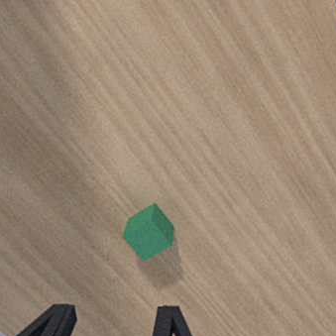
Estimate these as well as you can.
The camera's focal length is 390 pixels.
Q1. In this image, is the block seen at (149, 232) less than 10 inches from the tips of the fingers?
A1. yes

